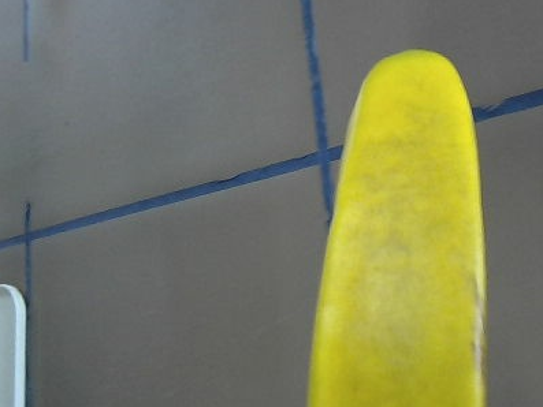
Along the camera's viewing axis, the surface at (41, 36) is 743mm out.
In this image, the surface at (218, 43) is behind the surface at (400, 161) by roughly 435mm.
The segment joining the surface at (41, 36) and the surface at (400, 211) has a length of 715mm.
Of the surface at (71, 402) and the surface at (290, 387), the lower depth value goes to the surface at (290, 387).
